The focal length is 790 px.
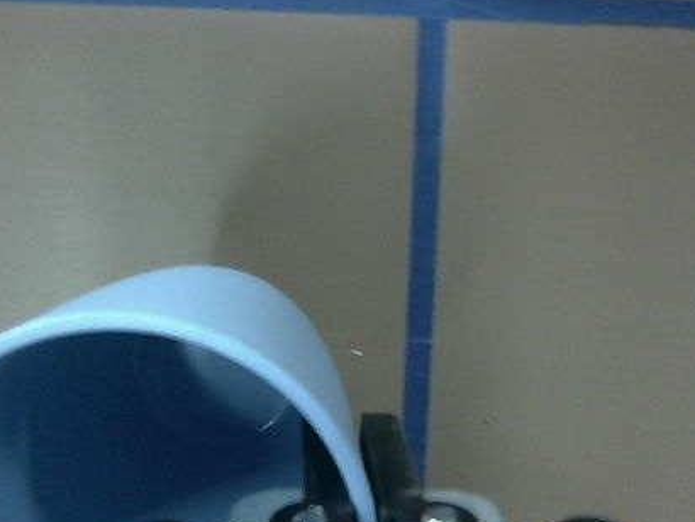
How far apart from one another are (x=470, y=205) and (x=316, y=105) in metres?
0.07

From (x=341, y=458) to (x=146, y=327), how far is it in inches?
1.44

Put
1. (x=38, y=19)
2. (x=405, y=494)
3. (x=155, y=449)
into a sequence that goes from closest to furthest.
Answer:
(x=405, y=494), (x=155, y=449), (x=38, y=19)

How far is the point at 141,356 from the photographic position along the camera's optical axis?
232 millimetres

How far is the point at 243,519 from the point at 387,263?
0.17m

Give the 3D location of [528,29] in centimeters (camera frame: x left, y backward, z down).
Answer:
(-6.1, -27.6, -7.9)

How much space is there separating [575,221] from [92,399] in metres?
0.18

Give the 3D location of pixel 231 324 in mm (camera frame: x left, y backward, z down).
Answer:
(21, -142, 11)

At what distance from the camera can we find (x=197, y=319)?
0.436ft

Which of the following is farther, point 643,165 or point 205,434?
point 643,165

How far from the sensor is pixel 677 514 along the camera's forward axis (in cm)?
30.8

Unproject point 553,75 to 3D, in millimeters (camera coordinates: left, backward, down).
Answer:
(-71, -279, -64)

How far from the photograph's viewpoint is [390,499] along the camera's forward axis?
0.414 ft

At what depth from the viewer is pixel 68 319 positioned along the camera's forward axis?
0.12 m

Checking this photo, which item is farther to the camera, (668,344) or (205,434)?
(668,344)

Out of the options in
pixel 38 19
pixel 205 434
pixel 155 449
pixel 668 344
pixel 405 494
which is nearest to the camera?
pixel 405 494

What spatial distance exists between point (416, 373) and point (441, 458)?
3.5 centimetres

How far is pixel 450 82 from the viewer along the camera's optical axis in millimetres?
278

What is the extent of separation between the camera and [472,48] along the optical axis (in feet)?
0.91

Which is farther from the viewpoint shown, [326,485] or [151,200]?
[151,200]

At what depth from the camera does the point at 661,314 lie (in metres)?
0.29

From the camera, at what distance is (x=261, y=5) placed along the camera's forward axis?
0.27 m

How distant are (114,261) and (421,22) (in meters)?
0.14
